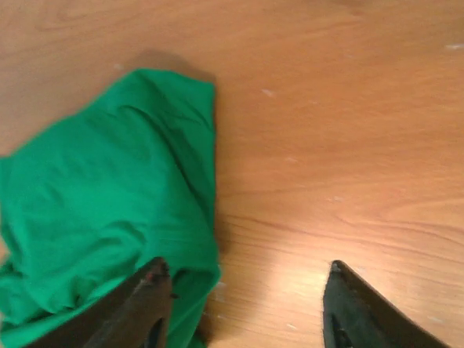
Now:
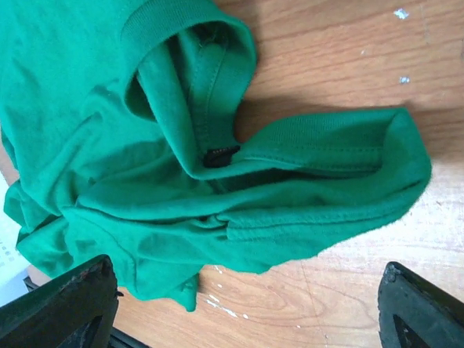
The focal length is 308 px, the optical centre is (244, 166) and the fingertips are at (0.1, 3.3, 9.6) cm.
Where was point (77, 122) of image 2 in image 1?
[95, 239]
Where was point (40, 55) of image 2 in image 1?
[75, 187]
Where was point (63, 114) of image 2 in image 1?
[81, 230]
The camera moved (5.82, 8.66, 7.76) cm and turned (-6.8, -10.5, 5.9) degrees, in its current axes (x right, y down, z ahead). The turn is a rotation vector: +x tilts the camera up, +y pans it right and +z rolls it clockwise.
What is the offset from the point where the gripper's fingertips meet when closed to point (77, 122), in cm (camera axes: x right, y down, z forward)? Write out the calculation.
Same point in image 1: (95, 239)
Lens distortion: small
With the camera's turn undone = (95, 239) rotated by (6.8, 10.5, -5.9) degrees = (168, 209)
Shift in x = 168 − 77 = 91 px
Pixels from centre = 168 − 244 = -76 px
Depth = (focal length × move right − pixels from centre × move ahead) ÷ shift = (308 × 5.82 − (-76) × 7.76) ÷ 91 = (1792.56 − (-589.76)) ÷ 91 = 2382.32 ÷ 91 = 26.2 cm
Right of the camera = (x − centre x) × depth ÷ focal length = (77 − 244) × 26.2 ÷ 308 = -14.2 cm
Down from the camera = (y − centre y) × depth ÷ focal length = (122 − 166) × 26.2 ÷ 308 = -3.7 cm
From the fingertips = (right, down, depth) − fingertips = (-14.2, -3.7, 26.2) − (0.1, 3.3, 9.6) = (-14.3, -7.0, 16.6) cm
Between the fingers? no
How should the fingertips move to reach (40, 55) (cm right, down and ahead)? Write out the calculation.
Same point in image 1: (75, 187)
Lens distortion: small
With the camera's turn undone = (75, 187) rotated by (6.8, 10.5, -5.9) degrees = (144, 163)
Shift in y = 163 − 55 = 108 px
Pixels from centre = 163 − 166 = -3 px
Depth = (focal length × move down − pixels from centre × move ahead) ÷ shift = (308 × 8.66 − (-3) × 7.76) ÷ 108 = (2667.28 − (-23.28)) ÷ 108 = 2690.56 ÷ 108 = 24.9 cm
Right of the camera ≈ -16.8 cm
Down from the camera ≈ -9.1 cm
From the fingertips = (right, down, depth) − fingertips = (-16.8, -9.1, 24.9) − (0.1, 3.3, 9.6) = (-16.9, -12.4, 15.3) cm
Between the fingers? no
